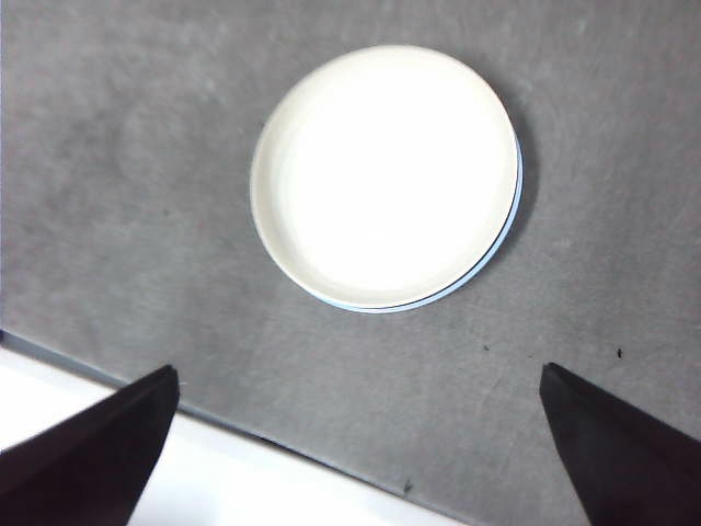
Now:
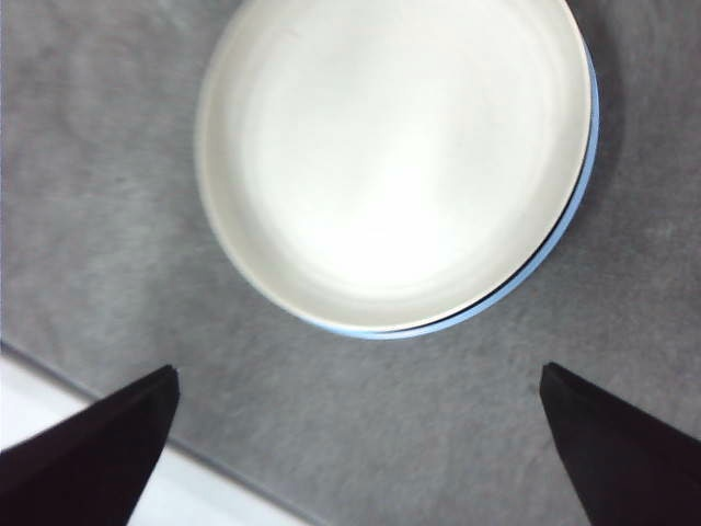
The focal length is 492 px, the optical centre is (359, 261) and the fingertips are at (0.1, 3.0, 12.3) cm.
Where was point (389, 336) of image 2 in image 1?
[388, 311]
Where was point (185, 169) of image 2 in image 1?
[225, 204]
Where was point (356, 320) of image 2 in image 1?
[364, 301]
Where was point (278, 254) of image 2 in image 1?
[305, 262]
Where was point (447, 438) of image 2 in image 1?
[428, 387]
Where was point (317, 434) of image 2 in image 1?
[329, 395]
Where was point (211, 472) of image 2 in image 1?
[238, 435]
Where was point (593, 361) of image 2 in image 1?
[524, 327]
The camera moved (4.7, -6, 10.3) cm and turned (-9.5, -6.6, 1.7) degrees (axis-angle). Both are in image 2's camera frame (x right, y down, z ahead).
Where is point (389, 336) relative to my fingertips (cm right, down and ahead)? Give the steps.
Match in image 1: (388, 311)
Lens distortion: small
Without the rotation = (388, 311) rotated by (9.5, 6.6, -1.7) degrees = (446, 228)
Parallax in y = 228 - 336 = -108 px
Pixels from centre = 228 - 261 = -33 px
Depth = (focal length × move down - pixels from centre × move ahead) / parallax = (492 × (-6) - (-33) × 10.3) / (-108) = (-2952 - (-339.9)) / (-108) = -2612.1 / (-108) = 24.2 cm
Right of the camera = (x - centre x) × depth / focal length = (389 - 359) × 24.2 / 492 = 1.5 cm
Down from the camera = (y - centre y) × depth / focal length = (336 - 261) × 24.2 / 492 = 3.7 cm
Offset = (right, down, depth) - fingertips = (1.5, 3.7, 24.2) - (0.1, 3.0, 12.3) = (1.4, 0.7, 11.9) cm
Between the fingers? no
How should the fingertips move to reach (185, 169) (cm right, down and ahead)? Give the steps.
Match in image 1: (225, 204)
Lens distortion: small
Without the rotation = (225, 204) rotated by (9.5, 6.6, -1.7) degrees = (278, 125)
Parallax in x = 278 - 185 = 93 px
Pixels from centre = 278 - 359 = -81 px
Depth = (focal length × move right - pixels from centre × move ahead) / parallax = (492 × 4.7 - (-81) × 10.3) / 93 = (2312.4 - (-834.3)) / 93 = 3146.7 / 93 = 33.8 cm
Right of the camera ≈ -11.8 cm
Down from the camera ≈ -6.3 cm
Offset = (right, down, depth) - fingertips = (-11.8, -6.3, 33.8) - (0.1, 3.0, 12.3) = (-11.9, -9.3, 21.5) cm
Between the fingers? no
